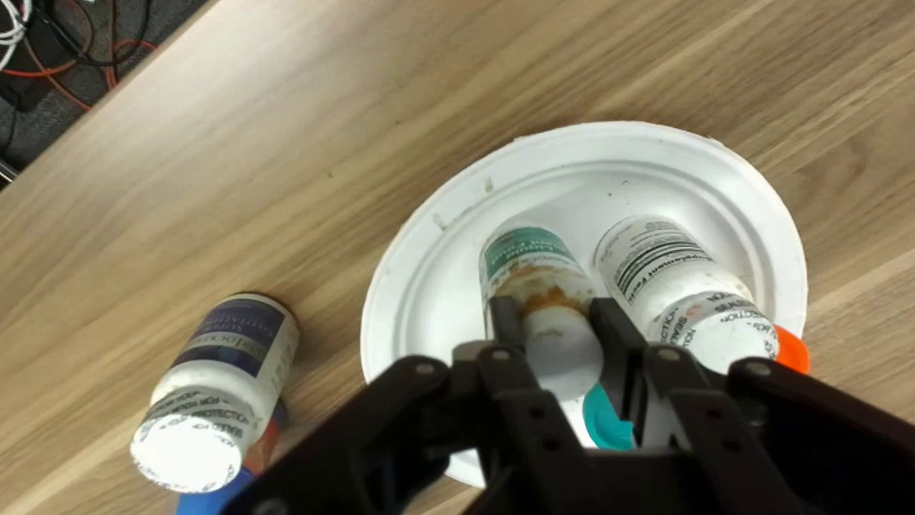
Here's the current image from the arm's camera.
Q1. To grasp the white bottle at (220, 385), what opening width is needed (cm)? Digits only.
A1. 4.4

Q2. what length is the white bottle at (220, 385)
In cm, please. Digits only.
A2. 9.0

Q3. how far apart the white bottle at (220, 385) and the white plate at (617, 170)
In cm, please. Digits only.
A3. 18.6

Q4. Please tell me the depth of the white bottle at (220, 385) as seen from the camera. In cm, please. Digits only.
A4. 20.3

